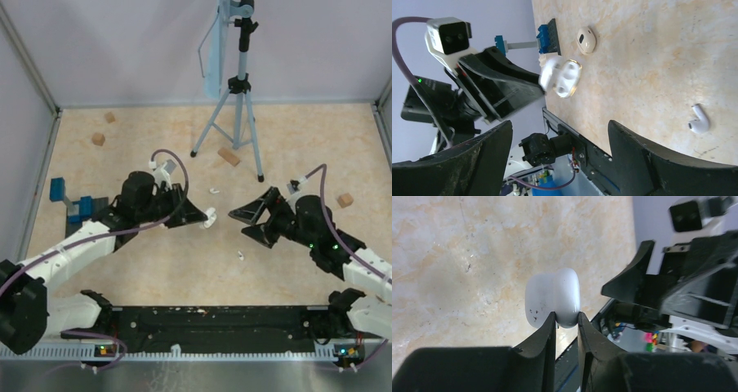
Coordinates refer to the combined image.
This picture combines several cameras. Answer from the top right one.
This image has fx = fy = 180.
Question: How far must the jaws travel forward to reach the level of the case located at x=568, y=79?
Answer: 7.3 centimetres.

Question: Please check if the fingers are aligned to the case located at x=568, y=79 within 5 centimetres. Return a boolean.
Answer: True

